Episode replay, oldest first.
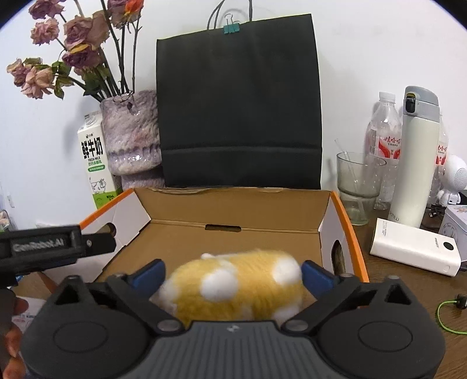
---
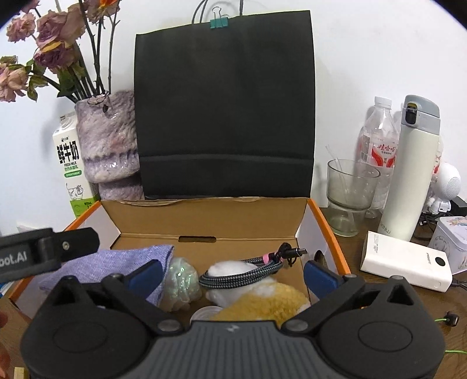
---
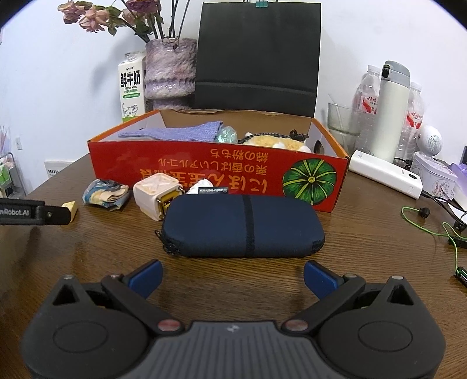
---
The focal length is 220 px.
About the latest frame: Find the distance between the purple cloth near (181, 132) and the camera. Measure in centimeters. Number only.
30.6
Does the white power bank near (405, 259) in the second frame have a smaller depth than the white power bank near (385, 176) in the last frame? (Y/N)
Y
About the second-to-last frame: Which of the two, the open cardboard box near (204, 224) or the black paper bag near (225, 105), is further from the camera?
open cardboard box
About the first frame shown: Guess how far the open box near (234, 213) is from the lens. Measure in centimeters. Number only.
33.7
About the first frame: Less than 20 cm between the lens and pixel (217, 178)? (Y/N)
N
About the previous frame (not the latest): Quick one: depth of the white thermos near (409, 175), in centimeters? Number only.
22.5
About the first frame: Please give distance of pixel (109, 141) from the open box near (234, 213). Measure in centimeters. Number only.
26.4
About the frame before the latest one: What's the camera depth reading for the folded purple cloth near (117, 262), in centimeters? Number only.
20.1
